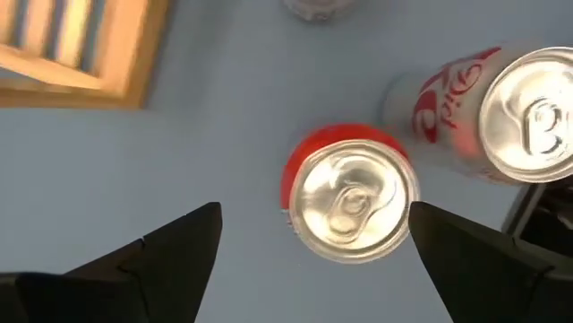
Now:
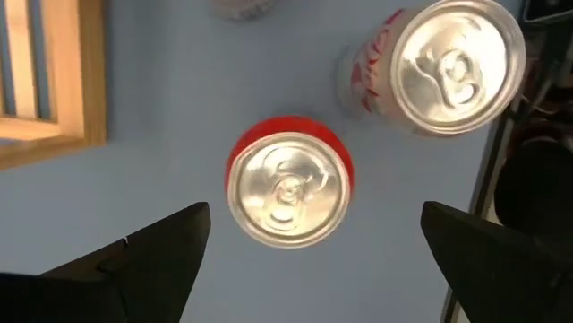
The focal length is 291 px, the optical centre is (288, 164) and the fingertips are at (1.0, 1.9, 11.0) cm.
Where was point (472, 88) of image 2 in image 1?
[555, 140]
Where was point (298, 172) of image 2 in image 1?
[367, 184]
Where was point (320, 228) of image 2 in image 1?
[377, 246]
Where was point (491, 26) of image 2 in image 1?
out of view
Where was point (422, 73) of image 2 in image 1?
[509, 115]
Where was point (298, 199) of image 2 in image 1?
[362, 212]
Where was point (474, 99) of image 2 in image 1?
[554, 151]
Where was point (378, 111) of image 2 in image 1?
[445, 144]
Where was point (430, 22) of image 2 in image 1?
[527, 67]
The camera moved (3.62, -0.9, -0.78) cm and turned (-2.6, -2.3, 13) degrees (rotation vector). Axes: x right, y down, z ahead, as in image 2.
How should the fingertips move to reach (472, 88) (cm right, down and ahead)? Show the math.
In image 1: (555, 140)
Lens distortion: small
Corrected for the turn = (555, 140) rotated by (2.6, 2.3, -13) degrees = (565, 62)
Shift in x = 565 - 472 = 93 px
Pixels from centre = 565 - 288 = 277 px
Depth = (focal length · move right - pixels from centre · move ahead) / shift = (291 · 3.62 - 277 · (-0.78)) / 93 = (1053.42 - (-216.06)) / 93 = 1269.48 / 93 = 13.7 cm
Right of the camera = (x - centre x) · depth / focal length = (472 - 288) · 13.7 / 291 = 8.7 cm
Down from the camera = (y - centre y) · depth / focal length = (88 - 164) · 13.7 / 291 = -3.6 cm
Offset = (right, down, depth) - fingertips = (8.7, -3.6, 13.7) - (1.0, 1.9, 11.0) = (7.7, -5.5, 2.7) cm
Is that point where the fingertips would close? no
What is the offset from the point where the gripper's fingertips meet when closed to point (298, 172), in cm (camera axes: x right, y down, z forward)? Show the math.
In image 1: (367, 184)
Lens distortion: small
Corrected for the turn = (367, 184) rotated by (2.6, 2.3, -13) degrees = (381, 151)
Shift in x = 381 - 298 = 83 px
Pixels from centre = 381 - 288 = 93 px
Depth = (focal length · move right - pixels from centre · move ahead) / shift = (291 · 3.62 - 93 · (-0.78)) / 83 = (1053.42 - (-72.54)) / 83 = 1125.96 / 83 = 13.6 cm
Right of the camera = (x - centre x) · depth / focal length = (298 - 288) · 13.6 / 291 = 0.5 cm
Down from the camera = (y - centre y) · depth / focal length = (172 - 164) · 13.6 / 291 = 0.4 cm
Offset = (right, down, depth) - fingertips = (0.5, 0.4, 13.6) - (1.0, 1.9, 11.0) = (-0.5, -1.5, 2.6) cm
Is that point where the fingertips would close? no
